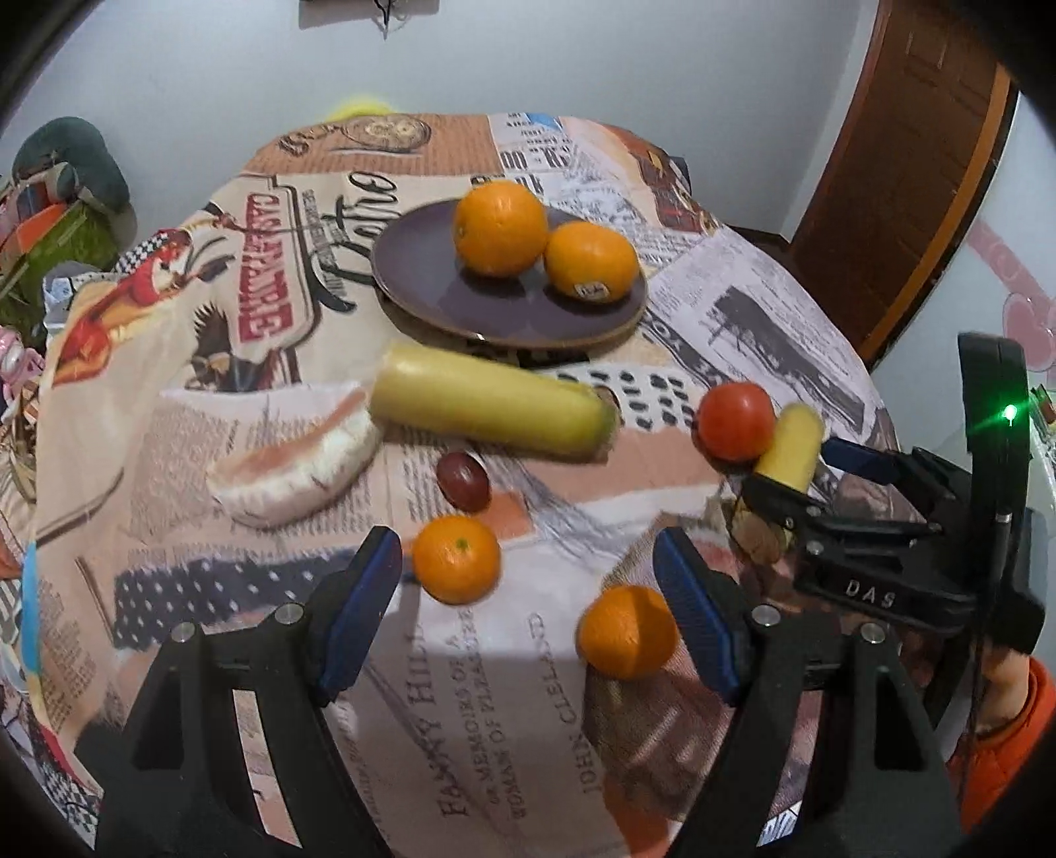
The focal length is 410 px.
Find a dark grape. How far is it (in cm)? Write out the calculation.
Location: (464, 481)
Endpoints: (440, 490), (488, 474)
Size in pixels = √((488 - 440)² + (490 - 474)²) = 51 px
True size ≈ 2.1 cm
Distance from the camera = focal length · true size / size in pixels = 410 · 2.1 / 51 = 16.9 cm
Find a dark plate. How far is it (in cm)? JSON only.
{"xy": [423, 291], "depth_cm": 23.1}
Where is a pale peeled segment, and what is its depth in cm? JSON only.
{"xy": [291, 469], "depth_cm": 14.9}
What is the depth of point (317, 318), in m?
0.217
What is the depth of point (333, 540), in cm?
15.3
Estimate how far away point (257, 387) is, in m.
0.190
